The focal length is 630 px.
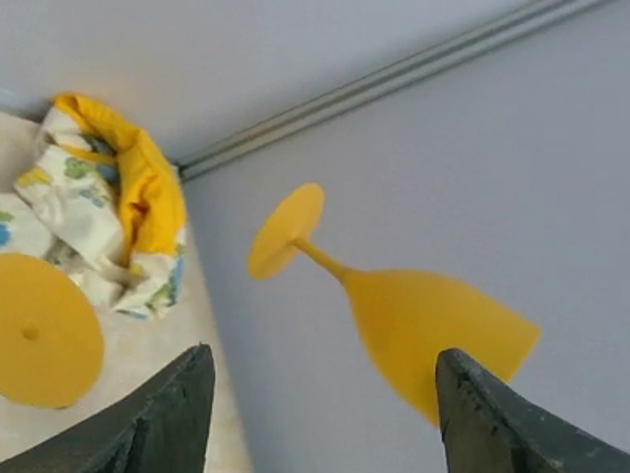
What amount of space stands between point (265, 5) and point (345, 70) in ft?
0.706

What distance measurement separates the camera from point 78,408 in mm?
617

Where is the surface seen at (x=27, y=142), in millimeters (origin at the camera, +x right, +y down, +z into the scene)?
(-309, -101, 680)

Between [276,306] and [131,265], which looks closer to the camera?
[131,265]

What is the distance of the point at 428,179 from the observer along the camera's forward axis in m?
0.857

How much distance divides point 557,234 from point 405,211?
20.1cm

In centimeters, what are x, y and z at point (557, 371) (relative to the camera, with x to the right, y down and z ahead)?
(30.6, 17.1, 77.1)

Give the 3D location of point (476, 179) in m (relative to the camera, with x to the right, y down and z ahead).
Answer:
(0.214, -0.075, 0.833)

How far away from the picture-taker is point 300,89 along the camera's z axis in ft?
2.876

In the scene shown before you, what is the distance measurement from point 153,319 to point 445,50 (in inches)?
20.40

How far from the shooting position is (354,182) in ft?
2.943

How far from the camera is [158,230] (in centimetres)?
67.8

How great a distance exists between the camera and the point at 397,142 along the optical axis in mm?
878

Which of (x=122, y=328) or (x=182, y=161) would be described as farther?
(x=182, y=161)

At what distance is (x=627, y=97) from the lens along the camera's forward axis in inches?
30.42

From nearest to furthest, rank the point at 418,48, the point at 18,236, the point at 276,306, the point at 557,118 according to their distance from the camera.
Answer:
the point at 18,236 → the point at 557,118 → the point at 418,48 → the point at 276,306

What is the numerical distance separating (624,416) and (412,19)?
1.801ft

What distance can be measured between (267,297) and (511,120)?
0.423 m

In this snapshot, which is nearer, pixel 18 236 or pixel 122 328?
pixel 18 236

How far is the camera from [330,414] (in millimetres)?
879

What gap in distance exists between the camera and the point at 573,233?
0.780 m

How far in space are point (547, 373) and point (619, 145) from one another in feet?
0.975

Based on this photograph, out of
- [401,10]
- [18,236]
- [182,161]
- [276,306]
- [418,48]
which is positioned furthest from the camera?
[182,161]
